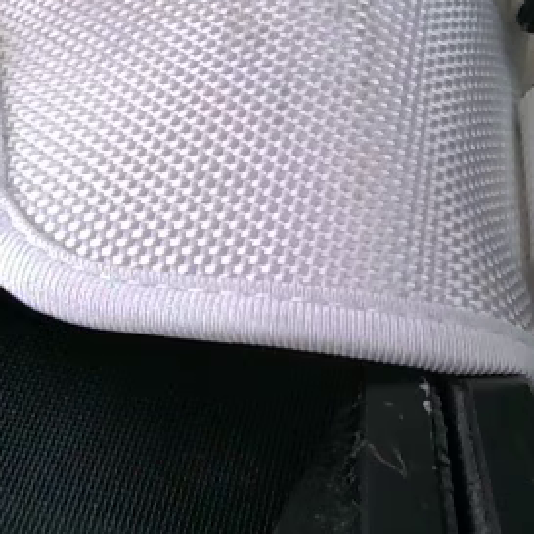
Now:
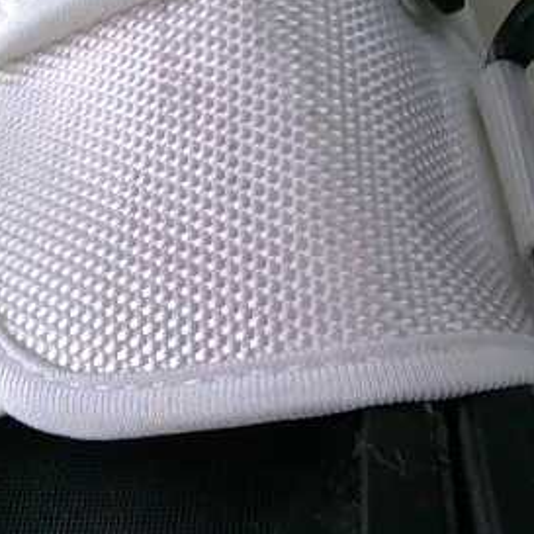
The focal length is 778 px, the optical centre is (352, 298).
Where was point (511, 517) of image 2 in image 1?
on the gripper
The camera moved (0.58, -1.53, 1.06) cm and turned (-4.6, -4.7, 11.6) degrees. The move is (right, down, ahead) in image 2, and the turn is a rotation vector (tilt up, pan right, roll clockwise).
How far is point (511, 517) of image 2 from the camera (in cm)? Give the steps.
Same point in image 1: it moves with the camera, so can't triangulate
Depth by eye ≈ 6.1 cm
